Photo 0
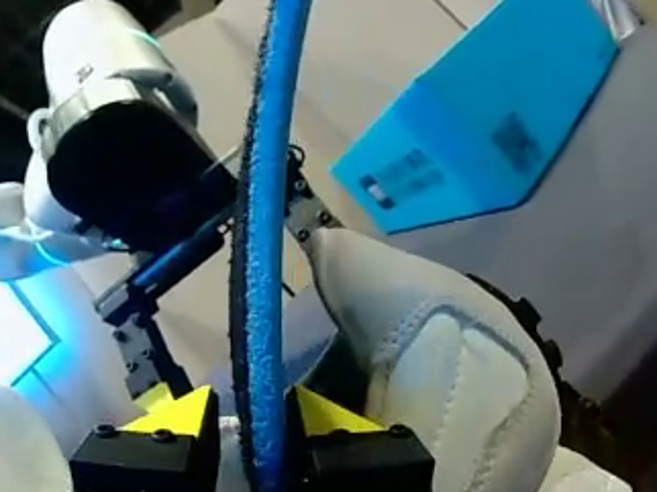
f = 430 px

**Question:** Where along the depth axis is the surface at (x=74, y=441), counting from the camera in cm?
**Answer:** 161.5cm

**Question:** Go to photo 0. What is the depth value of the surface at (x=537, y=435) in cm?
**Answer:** 9.4cm

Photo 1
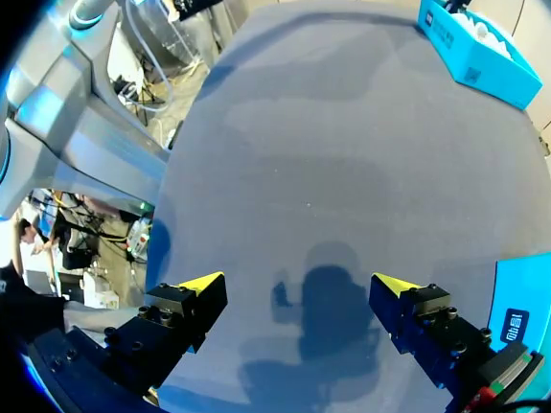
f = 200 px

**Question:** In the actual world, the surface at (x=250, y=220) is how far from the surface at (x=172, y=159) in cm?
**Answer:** 24.1cm

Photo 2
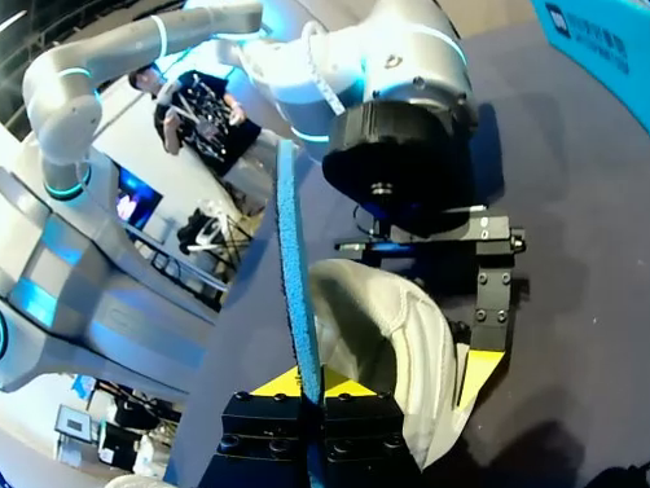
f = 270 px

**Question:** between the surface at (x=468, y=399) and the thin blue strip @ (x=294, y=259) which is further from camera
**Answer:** The surface at (x=468, y=399)

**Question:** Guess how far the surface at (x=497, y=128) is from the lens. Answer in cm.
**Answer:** 25.6cm

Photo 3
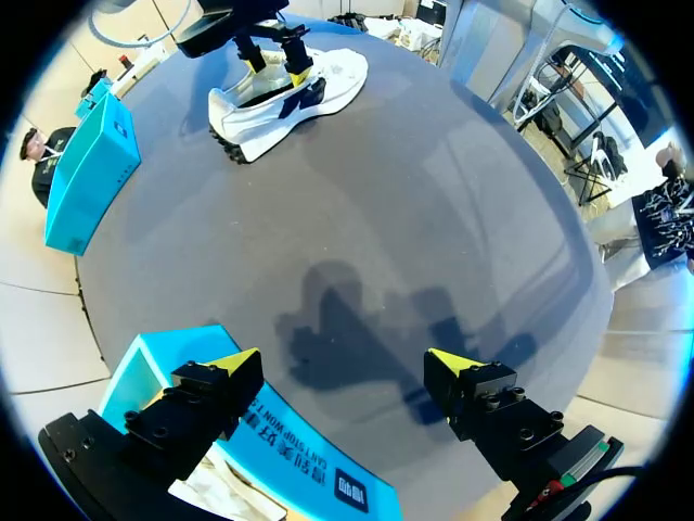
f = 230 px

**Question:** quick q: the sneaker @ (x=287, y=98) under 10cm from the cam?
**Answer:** No

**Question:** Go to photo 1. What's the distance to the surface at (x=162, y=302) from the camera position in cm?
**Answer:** 6.9cm

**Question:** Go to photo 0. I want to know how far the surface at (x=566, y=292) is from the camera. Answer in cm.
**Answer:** 21.1cm

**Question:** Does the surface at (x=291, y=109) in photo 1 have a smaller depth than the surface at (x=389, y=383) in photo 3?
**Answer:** No

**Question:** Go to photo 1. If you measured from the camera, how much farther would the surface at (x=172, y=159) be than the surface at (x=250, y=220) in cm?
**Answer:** 8.9cm

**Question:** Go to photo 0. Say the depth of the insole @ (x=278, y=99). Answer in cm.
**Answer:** 8.1cm

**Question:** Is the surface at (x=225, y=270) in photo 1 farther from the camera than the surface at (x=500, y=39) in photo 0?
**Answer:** No

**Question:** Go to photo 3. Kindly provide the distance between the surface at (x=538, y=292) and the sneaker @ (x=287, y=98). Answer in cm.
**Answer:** 47.2cm

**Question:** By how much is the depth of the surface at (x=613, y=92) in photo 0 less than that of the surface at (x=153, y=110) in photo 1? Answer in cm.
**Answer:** 145.0cm

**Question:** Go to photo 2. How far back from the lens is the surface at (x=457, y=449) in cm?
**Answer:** 12.0cm

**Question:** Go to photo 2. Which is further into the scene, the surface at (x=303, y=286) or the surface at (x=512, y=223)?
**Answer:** The surface at (x=512, y=223)

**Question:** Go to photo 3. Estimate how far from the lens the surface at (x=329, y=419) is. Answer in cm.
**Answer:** 24.5cm

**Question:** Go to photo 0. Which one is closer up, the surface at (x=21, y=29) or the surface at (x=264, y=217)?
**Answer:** The surface at (x=264, y=217)

